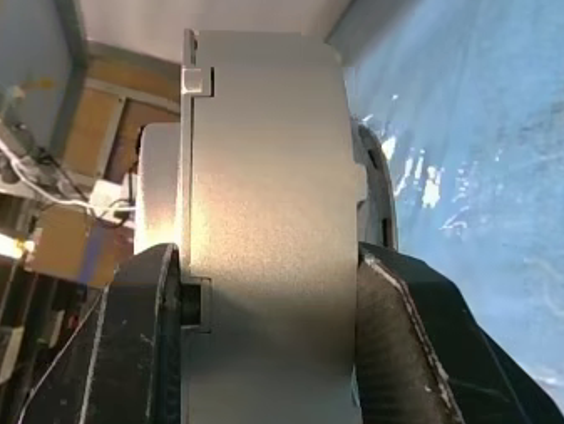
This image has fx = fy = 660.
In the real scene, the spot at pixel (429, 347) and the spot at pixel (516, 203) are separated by 308 mm, point to point.
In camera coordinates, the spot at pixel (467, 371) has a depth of 70 mm.
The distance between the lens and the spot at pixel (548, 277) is 316 mm.
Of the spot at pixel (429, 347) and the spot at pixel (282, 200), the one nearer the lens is the spot at pixel (429, 347).
